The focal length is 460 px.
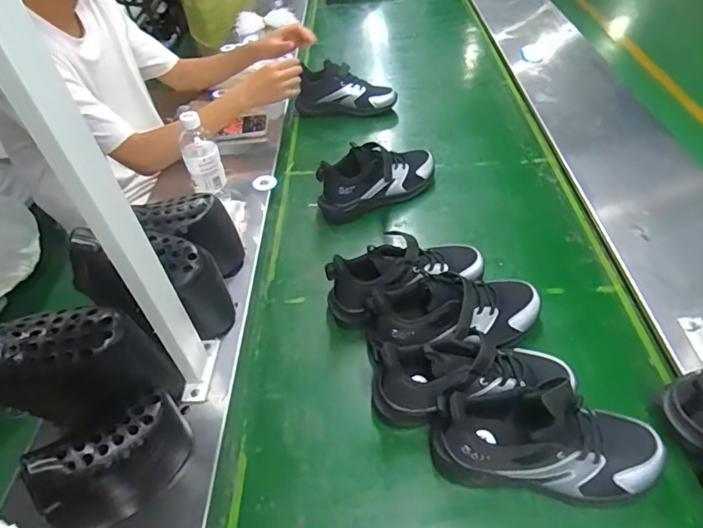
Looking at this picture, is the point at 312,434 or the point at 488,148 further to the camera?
the point at 488,148

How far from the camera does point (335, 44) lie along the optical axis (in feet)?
4.32

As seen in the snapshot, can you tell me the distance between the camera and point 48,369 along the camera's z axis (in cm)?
46.3

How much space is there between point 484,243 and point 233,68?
0.76 metres

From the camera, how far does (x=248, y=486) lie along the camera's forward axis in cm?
55.8

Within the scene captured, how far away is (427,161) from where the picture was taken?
0.87m

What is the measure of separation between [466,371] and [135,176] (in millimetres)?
859

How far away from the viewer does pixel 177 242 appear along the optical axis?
57.0 cm

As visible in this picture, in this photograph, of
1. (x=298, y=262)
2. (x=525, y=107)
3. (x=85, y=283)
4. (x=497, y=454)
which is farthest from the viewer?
(x=525, y=107)

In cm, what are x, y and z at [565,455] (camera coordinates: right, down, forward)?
(21.7, 19.2, 48.4)

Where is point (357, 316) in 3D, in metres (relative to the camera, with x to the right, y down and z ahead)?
(0.009, 0.073, 0.673)

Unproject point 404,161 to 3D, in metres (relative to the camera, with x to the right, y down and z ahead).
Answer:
(0.098, -0.191, 0.845)

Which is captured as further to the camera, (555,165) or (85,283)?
(555,165)

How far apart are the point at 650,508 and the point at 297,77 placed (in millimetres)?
871

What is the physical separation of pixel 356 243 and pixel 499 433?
14.89 inches

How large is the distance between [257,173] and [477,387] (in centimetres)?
60.5

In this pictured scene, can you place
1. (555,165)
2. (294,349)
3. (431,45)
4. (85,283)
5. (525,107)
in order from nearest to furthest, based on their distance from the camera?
(85,283) → (294,349) → (555,165) → (525,107) → (431,45)

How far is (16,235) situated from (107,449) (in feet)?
4.49

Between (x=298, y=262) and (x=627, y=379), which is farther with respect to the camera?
(x=298, y=262)

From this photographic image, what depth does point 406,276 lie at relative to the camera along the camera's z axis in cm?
64.8

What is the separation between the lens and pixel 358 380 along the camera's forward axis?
63.7cm

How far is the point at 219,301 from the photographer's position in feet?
2.10

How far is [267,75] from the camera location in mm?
915
